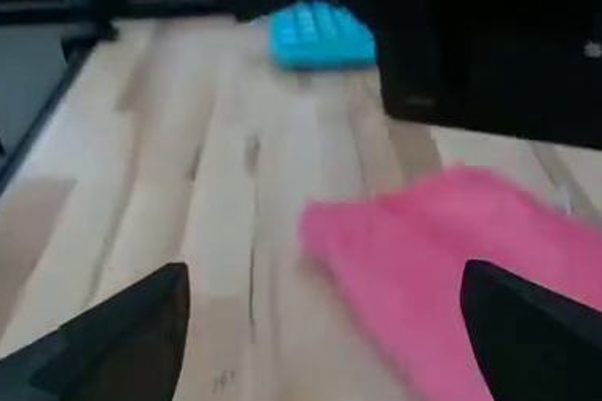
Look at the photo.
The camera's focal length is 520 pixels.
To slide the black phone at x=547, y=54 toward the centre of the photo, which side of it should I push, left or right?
Right.
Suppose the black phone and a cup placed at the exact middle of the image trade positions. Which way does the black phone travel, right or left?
Left.
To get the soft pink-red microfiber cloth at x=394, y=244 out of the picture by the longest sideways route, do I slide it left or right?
Left.
